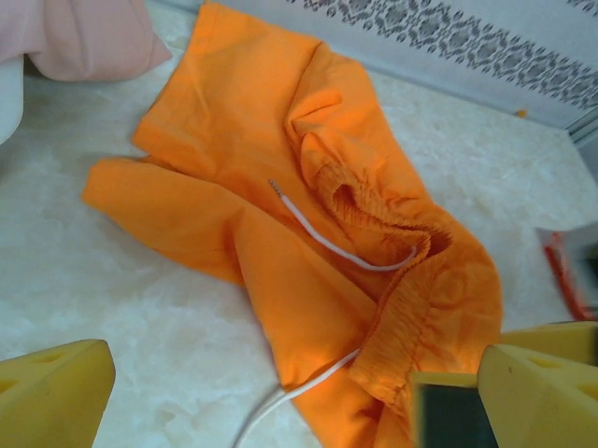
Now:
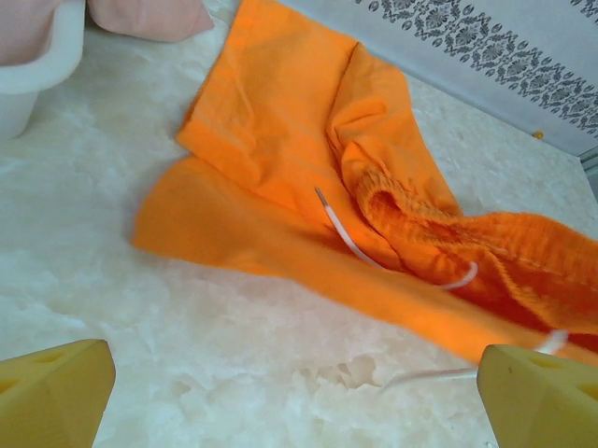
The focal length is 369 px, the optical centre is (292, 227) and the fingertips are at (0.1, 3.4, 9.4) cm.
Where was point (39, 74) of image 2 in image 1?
out of view
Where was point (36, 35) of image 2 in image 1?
out of view
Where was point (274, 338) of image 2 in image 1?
[256, 355]
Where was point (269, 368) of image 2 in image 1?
[254, 386]
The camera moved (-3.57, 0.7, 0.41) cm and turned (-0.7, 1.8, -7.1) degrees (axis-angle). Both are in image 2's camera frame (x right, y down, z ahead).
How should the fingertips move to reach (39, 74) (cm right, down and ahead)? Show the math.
Match in image 1: out of view, so can't triangulate
Depth by eye ≈ 17.7 cm
Right of the camera ≈ -12.3 cm
Down from the camera ≈ -7.5 cm
From the fingertips = (right, down, depth) - fingertips = (-12.3, -7.5, 17.7) - (0.1, 3.4, 9.4) = (-12.4, -10.9, 8.3) cm
Between the fingers? no
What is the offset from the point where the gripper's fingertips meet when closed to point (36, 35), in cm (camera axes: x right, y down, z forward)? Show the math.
Match in image 1: out of view, so can't triangulate
Depth by eye ≈ 20.5 cm
Right of the camera ≈ -14.4 cm
Down from the camera ≈ -10.8 cm
From the fingertips = (right, down, depth) - fingertips = (-14.4, -10.8, 20.5) - (0.1, 3.4, 9.4) = (-14.5, -14.2, 11.1) cm
Between the fingers? no
